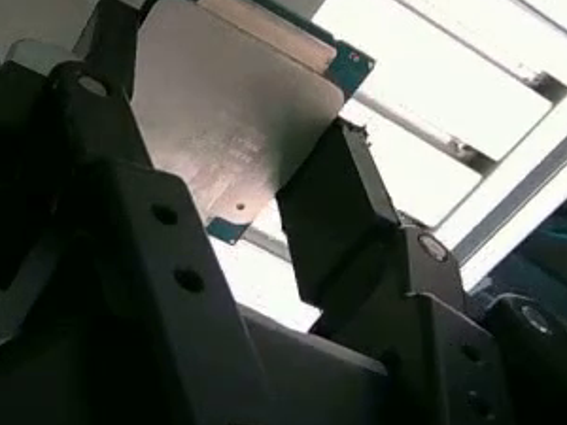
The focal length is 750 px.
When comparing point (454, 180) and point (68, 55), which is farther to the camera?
point (454, 180)

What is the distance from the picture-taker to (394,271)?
118 millimetres

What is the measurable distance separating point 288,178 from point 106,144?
65 mm

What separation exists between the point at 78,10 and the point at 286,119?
14.0 cm

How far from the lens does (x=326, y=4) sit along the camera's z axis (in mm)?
267

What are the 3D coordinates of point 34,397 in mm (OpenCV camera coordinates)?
(-23, 17, 67)

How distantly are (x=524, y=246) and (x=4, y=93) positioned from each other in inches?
52.74

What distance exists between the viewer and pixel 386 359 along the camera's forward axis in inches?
4.01

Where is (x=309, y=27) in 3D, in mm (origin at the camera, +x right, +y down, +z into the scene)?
(5, -35, 140)

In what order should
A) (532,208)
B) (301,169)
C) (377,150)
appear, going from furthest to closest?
(532,208)
(377,150)
(301,169)

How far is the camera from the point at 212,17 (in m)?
0.132

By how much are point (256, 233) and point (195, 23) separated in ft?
0.656

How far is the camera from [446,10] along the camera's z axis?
0.906 ft

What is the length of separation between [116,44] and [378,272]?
0.189ft

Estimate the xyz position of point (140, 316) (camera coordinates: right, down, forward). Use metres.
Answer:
(-0.014, 0.010, 0.071)

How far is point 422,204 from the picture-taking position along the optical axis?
326mm

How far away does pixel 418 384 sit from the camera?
9.2cm

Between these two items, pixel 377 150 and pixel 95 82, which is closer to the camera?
pixel 95 82

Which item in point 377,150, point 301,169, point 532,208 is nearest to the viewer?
point 301,169

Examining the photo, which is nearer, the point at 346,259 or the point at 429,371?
the point at 429,371

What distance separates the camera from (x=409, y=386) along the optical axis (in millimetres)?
93

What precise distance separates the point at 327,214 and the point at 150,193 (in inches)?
2.36

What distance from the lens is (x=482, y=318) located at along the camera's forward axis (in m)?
0.119
